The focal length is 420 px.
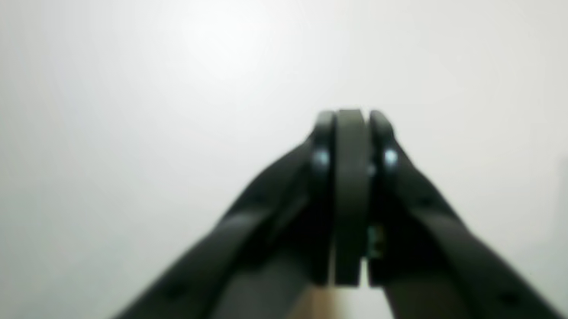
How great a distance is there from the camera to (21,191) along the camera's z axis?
147mm

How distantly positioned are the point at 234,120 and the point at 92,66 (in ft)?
0.17

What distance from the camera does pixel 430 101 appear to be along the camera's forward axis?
0.18m

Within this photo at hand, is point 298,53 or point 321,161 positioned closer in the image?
point 321,161

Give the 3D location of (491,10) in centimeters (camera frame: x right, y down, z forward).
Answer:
(10.3, -7.4, 19.4)

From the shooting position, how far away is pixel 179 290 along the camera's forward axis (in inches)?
2.55

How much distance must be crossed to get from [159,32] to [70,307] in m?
0.10

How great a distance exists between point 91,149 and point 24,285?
47 millimetres

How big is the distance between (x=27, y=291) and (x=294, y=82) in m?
0.12

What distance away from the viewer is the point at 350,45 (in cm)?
17.7

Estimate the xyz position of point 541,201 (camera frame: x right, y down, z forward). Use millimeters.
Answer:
(119, 19, 176)

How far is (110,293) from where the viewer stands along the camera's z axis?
14.4cm

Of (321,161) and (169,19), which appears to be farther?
(169,19)

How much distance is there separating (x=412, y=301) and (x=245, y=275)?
36 millimetres

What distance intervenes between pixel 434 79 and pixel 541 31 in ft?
0.23

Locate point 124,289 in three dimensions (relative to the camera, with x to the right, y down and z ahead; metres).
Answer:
(-0.052, 0.043, 0.145)

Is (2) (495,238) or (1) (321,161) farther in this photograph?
(2) (495,238)

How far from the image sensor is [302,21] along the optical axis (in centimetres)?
17.6

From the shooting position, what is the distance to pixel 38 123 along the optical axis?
0.15m

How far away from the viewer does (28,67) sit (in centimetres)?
15.4

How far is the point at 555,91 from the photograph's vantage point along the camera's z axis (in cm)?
19.0
